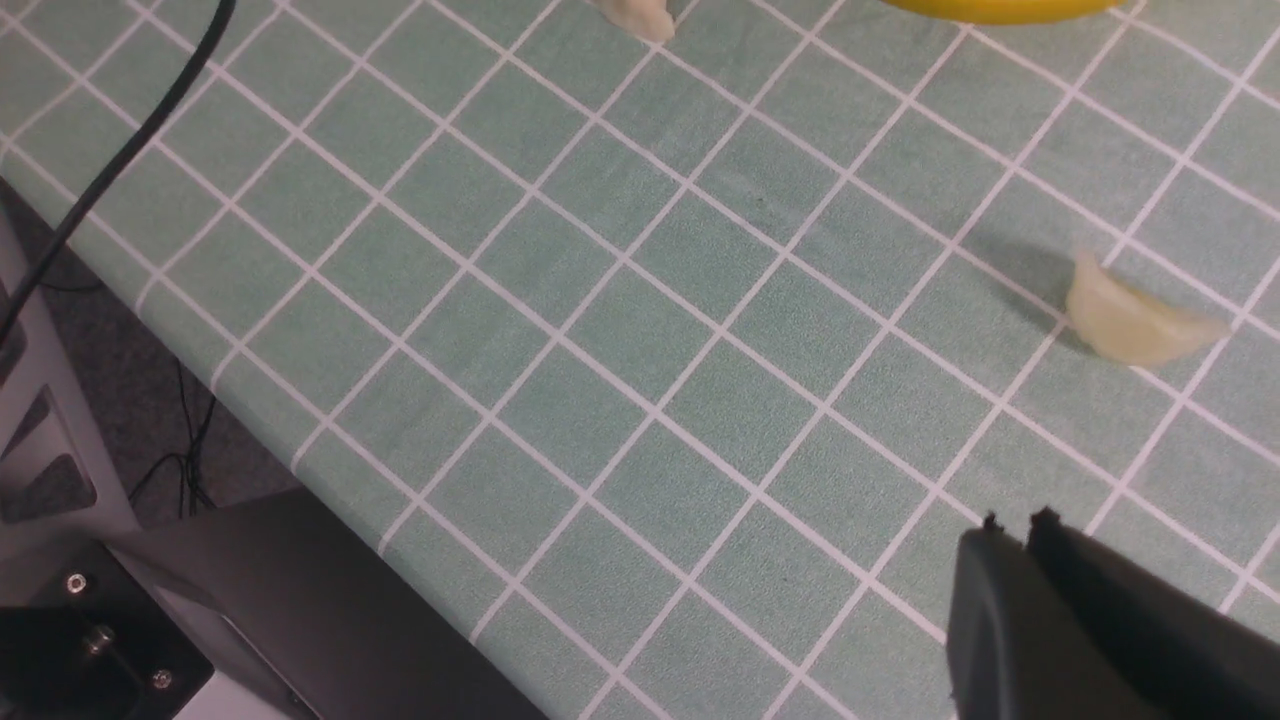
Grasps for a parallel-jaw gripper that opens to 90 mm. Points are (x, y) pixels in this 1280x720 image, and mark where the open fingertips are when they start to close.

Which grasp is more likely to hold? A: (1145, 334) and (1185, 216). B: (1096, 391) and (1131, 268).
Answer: B

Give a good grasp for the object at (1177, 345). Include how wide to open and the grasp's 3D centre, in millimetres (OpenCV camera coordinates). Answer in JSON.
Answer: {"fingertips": [[1115, 394], [1145, 275]], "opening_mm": 46, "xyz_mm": [167, -15, 324]}

